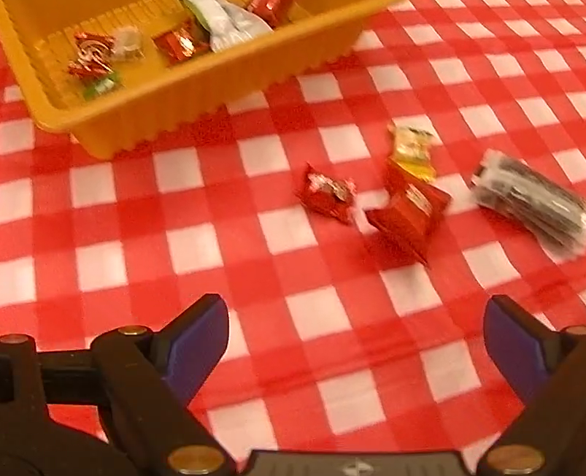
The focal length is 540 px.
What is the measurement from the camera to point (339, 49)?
0.39 m

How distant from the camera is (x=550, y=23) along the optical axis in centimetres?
47.0

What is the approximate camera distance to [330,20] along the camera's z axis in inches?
12.87

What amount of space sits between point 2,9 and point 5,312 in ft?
0.68

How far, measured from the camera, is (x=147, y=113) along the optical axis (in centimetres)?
31.9

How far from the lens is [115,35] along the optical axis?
1.289 ft

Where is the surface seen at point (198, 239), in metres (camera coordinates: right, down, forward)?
(-0.055, 0.001, 0.315)

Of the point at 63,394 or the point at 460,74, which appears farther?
the point at 460,74

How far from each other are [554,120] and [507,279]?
0.16 metres

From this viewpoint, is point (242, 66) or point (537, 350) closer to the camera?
point (537, 350)

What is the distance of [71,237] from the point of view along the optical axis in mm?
307

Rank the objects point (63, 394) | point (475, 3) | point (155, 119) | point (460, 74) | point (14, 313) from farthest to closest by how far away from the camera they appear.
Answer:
point (475, 3), point (460, 74), point (155, 119), point (14, 313), point (63, 394)

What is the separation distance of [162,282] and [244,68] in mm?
144

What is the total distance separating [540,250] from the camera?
0.32 m

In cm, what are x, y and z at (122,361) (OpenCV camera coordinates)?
(-3.0, 2.2, 9.2)

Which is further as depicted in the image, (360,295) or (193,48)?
(193,48)

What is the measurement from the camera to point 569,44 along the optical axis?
449mm

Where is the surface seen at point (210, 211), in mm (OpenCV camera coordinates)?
(-49, -15, 325)

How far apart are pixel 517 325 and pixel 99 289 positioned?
0.784 feet

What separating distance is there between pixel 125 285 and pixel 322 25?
196mm

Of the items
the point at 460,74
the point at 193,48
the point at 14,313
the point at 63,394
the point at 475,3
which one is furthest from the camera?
the point at 475,3

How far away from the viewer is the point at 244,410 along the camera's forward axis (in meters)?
0.26

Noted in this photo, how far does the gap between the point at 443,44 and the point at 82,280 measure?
33.5cm
